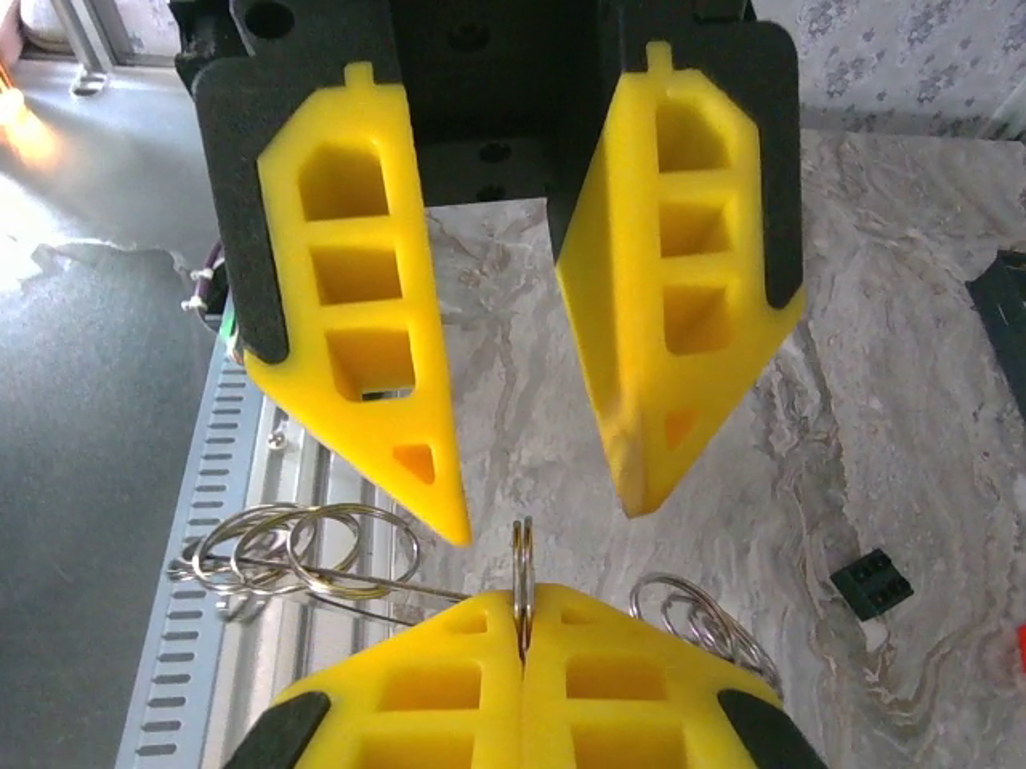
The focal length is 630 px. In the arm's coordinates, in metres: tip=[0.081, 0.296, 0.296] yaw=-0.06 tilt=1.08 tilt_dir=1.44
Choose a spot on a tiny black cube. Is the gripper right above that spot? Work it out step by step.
Tiny black cube: at (871, 582)
Where the gripper would land: below the picture
Error right in the picture: about 0.251 m
Error up in the picture: about 0.099 m
Picture right, in the arm's axes = (cos(yaw), sin(yaw)) = (cos(-0.06), sin(-0.06)) = (0.998, -0.060)
Picture up, in the arm's axes = (-sin(yaw), cos(yaw)) = (0.060, 0.998)
Move = error right * picture right + error up * picture up = 0.251 * (0.998, -0.060) + 0.099 * (0.060, 0.998) = (0.256, 0.084) m
Target = tip + move = (0.081, 0.296) + (0.256, 0.084) = (0.337, 0.380) m
Distance to move = sqrt(0.256^2 + 0.084^2) = 0.269 m
Lined up (within 0.02 m)? 0.269 >= 0.02, so no
